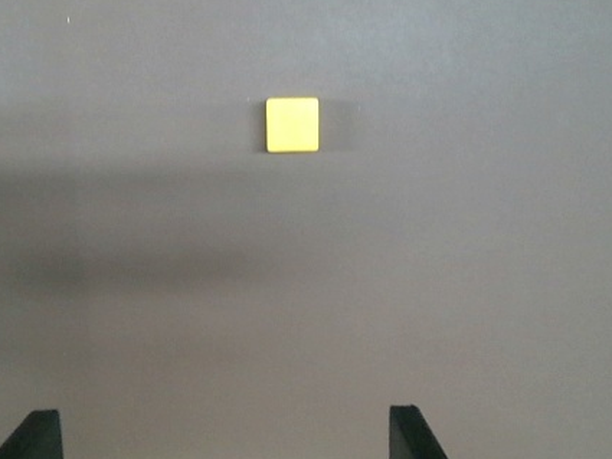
The camera is separated from the spot at <5, 338> by 62.9 cm.
Measured from the camera, the spot at <105, 376> is 64.3 cm away.
From the look of it, the spot at <159, 340> is 63.3 cm from the camera.
The scene depth at the spot at <213, 66> is 56.0 cm.
